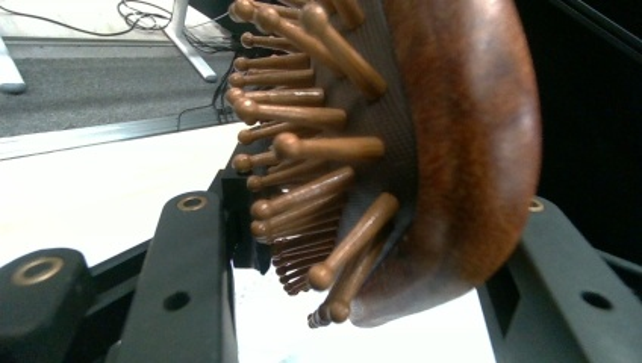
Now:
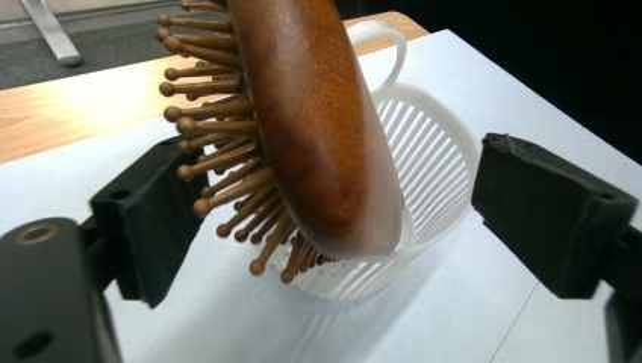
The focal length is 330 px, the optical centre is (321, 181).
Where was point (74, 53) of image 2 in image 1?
[18, 80]
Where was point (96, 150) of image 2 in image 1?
[53, 233]
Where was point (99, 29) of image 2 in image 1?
[50, 58]
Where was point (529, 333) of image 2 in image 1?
out of view
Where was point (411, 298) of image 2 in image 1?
out of view
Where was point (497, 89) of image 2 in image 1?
hidden
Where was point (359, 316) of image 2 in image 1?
out of view
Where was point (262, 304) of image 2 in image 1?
out of view
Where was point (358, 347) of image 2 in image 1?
out of view
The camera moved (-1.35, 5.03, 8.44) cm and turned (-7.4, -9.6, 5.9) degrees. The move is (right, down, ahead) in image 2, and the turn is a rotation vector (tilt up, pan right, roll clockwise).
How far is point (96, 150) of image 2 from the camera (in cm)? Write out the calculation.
Match in image 1: (53, 233)
Lens distortion: small
Corrected for the turn = (53, 233) rotated by (7.4, 9.6, -5.9) degrees = (141, 208)
Parallax in y = 208 - 150 = 58 px
Pixels from centre = 208 - 181 = 27 px
Depth = (focal length * move down - pixels from centre * move ahead) / parallax = (330 * 5.03 - 27 * 8.44) / 58 = (1659.9 - 227.88) / 58 = 1432.02 / 58 = 24.7 cm
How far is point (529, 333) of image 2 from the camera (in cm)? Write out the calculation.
Match in image 1: out of view, so can't triangulate
Depth by eye: about 24.2 cm
